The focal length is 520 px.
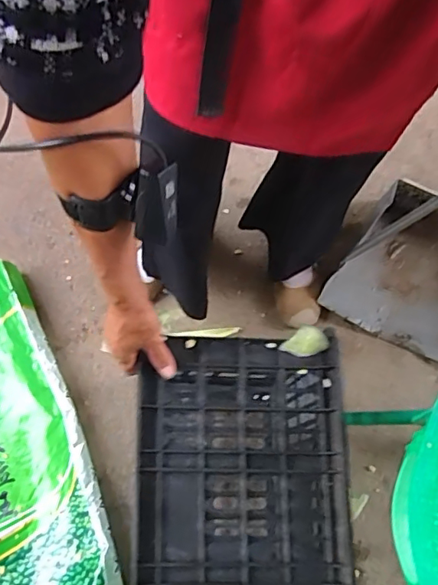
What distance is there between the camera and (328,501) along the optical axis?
61.4 cm

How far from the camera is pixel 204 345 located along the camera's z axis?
0.664m

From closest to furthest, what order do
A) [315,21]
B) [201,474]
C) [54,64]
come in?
1. [54,64]
2. [315,21]
3. [201,474]

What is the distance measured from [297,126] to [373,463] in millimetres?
632

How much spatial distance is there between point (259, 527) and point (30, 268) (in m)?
0.703

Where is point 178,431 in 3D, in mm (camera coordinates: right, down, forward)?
(-49, 170, 613)

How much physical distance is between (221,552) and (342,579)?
0.142 metres

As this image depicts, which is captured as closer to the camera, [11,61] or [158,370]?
[11,61]

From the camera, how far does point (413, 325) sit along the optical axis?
42.37 inches

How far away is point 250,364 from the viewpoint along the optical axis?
661 mm

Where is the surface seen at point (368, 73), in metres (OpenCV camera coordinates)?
(0.143, -0.209, 0.577)

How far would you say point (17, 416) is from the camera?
0.910m

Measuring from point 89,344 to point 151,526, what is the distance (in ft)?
1.592

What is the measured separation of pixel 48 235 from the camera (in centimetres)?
107.3

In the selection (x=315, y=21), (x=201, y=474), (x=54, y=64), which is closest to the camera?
(x=54, y=64)

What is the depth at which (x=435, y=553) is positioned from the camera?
0.550 meters

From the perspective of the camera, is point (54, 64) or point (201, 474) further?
point (201, 474)

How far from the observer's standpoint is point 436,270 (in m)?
1.129

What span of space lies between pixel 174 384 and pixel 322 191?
1.211ft

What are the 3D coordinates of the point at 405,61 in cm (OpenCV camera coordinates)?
(17.5, -21.5, 57.0)

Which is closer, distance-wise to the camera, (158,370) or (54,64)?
(54,64)

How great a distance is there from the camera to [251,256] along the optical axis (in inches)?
43.43

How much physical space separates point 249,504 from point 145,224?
353 millimetres
